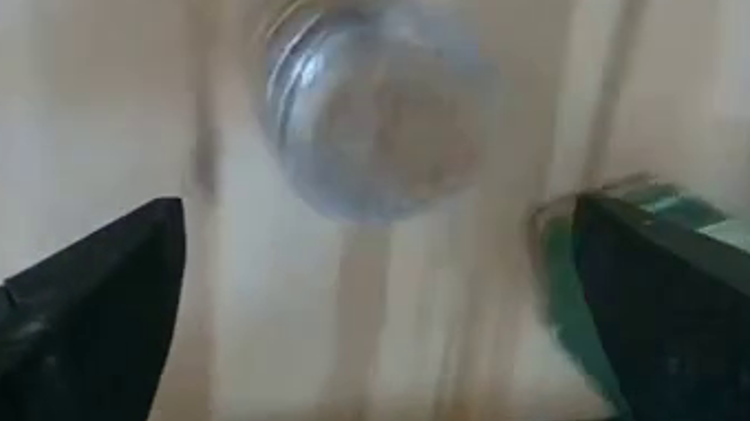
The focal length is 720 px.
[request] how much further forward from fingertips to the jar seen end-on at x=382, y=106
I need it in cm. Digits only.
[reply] 7.5
